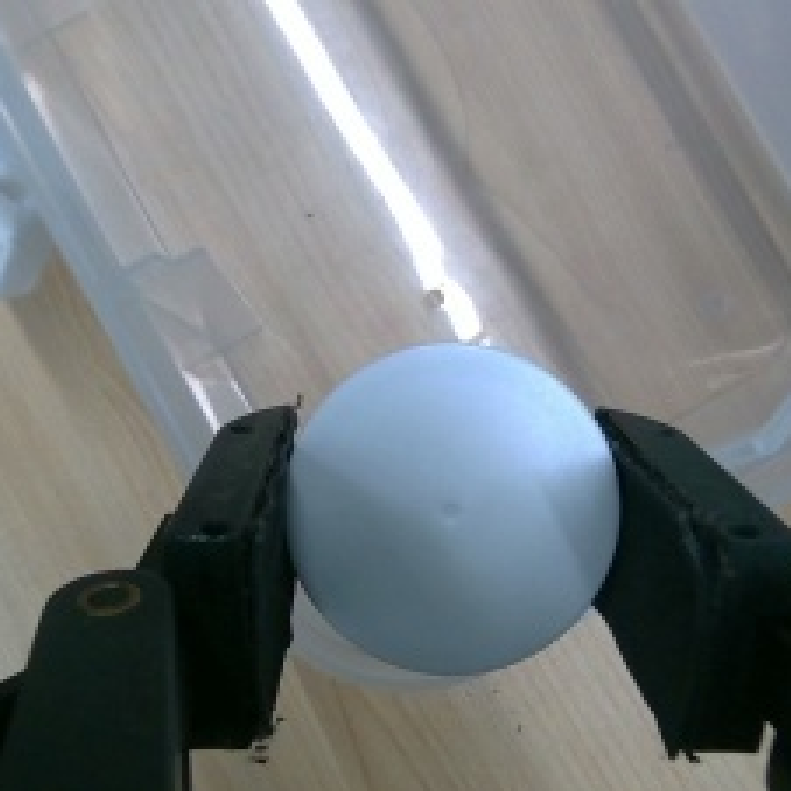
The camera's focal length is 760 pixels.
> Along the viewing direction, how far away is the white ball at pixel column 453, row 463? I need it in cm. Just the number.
8.4
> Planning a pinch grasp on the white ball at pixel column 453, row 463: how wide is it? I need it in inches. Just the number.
1.5
